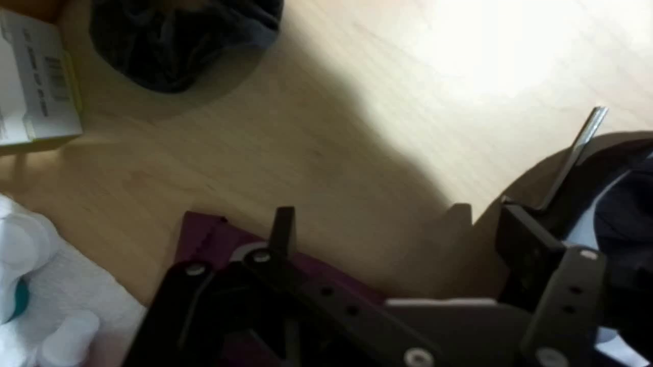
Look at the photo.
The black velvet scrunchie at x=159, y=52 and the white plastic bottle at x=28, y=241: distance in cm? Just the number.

11.2

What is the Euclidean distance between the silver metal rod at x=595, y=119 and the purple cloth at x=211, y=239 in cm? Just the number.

18.8

